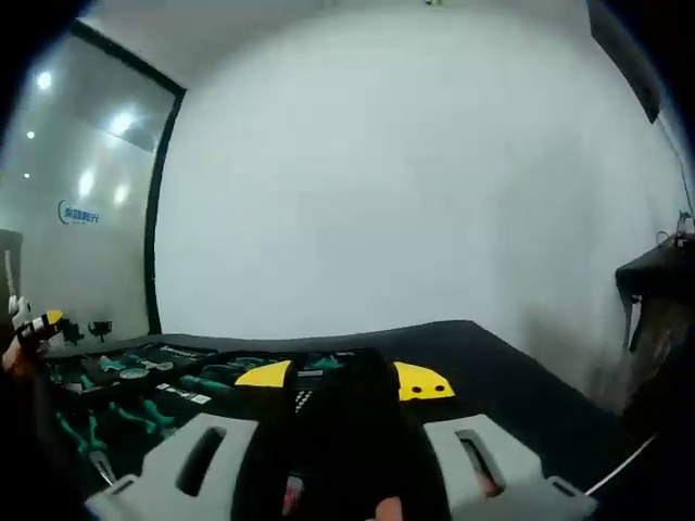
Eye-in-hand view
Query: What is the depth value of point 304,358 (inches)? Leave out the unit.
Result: 12.5
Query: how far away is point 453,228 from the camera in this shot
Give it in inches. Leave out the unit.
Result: 21.3
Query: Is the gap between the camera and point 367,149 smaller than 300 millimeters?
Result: No.
